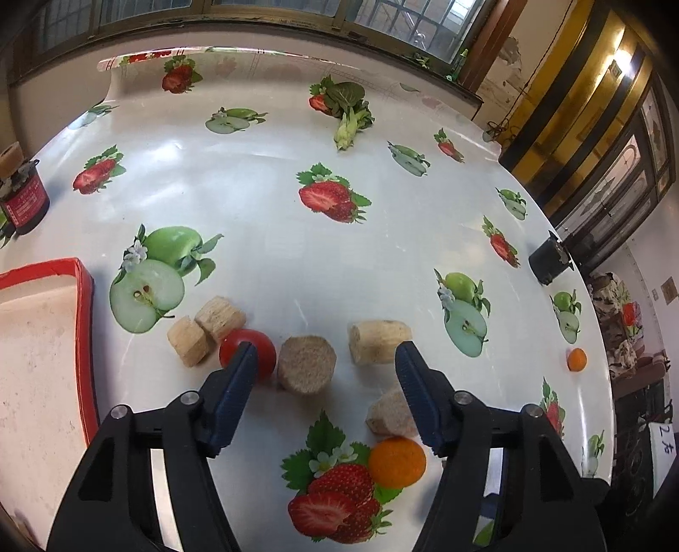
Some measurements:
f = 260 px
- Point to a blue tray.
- Blue tray not visible.
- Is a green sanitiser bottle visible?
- No.
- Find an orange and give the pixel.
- x=397, y=461
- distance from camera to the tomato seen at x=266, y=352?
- 138 mm.
